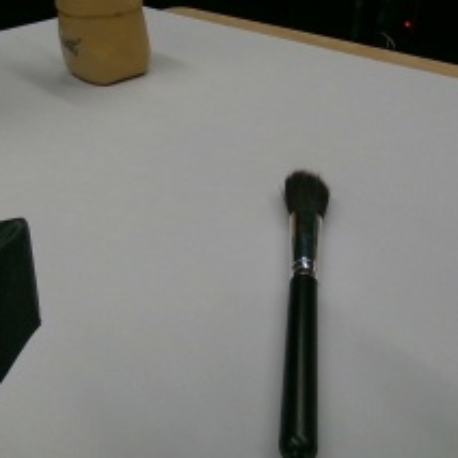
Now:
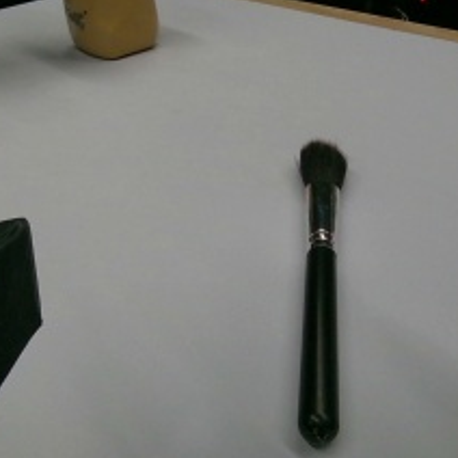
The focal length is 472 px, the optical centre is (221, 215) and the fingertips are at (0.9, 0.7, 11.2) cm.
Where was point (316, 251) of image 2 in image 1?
[299, 279]
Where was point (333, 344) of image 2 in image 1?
[314, 369]
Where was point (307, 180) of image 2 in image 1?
[291, 208]
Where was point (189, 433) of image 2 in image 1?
[173, 451]
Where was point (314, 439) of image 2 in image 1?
out of view
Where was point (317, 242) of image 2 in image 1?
[300, 270]
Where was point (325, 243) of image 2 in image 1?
[307, 271]
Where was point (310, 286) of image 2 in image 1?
[292, 313]
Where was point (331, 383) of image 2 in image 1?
[311, 407]
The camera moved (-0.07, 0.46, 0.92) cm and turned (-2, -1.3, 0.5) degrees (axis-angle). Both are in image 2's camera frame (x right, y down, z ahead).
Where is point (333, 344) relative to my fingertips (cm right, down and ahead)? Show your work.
Match in image 1: (314, 369)
Lens distortion: small
With the camera's turn undone = (314, 369) rotated by (2, 1.3, -0.5) degrees = (325, 351)
Shift in x = 325 - 333 = -8 px, too small to triangulate
Depth ≈ 15.0 cm
Right of the camera = (x - centre x) × depth / focal length = (333 - 221) × 15.0 / 472 = 3.6 cm
Down from the camera = (y - centre y) × depth / focal length = (344 - 215) × 15.0 / 472 = 4.1 cm
Offset = (right, down, depth) - fingertips = (3.6, 4.1, 15.0) - (0.9, 0.7, 11.2) = (2.7, 3.4, 3.8) cm
Between the fingers? no
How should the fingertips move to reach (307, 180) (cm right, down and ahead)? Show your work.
Match in image 1: (291, 208)
Lens distortion: small
With the camera's turn undone = (291, 208) rotated by (2, 1.3, -0.5) degrees = (302, 191)
Shift in y = 191 - 180 = 11 px
Pixels from centre = 191 - 215 = -24 px
Depth = (focal length × move down - pixels from centre × move ahead) / shift = (472 × 0.46 - (-24) × 0.92) / 11 = (217.12 - (-22.08)) / 11 = 239.2 / 11 = 21.7 cm
Right of the camera = (x - centre x) × depth / focal length = (307 - 221) × 21.7 / 472 = 4.0 cm
Down from the camera = (y - centre y) × depth / focal length = (180 - 215) × 21.7 / 472 = -1.6 cm
Offset = (right, down, depth) - fingertips = (4.0, -1.6, 21.7) - (0.9, 0.7, 11.2) = (3.1, -2.3, 10.5) cm
Between the fingers? no
